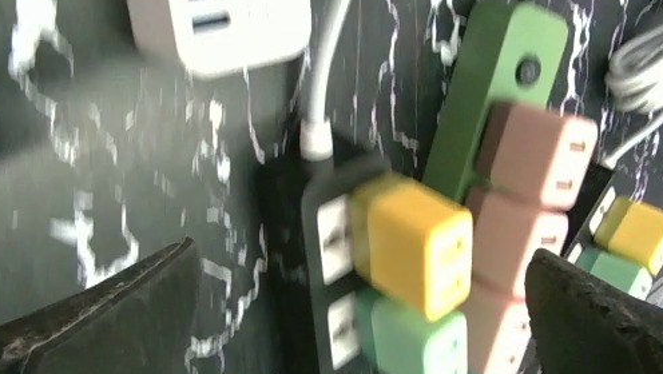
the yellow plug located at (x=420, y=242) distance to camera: 0.21 m
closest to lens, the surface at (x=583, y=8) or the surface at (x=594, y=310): The surface at (x=594, y=310)
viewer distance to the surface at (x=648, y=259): 0.38 m
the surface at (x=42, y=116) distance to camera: 0.18 m
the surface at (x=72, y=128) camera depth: 0.19 m
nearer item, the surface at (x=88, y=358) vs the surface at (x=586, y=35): The surface at (x=88, y=358)
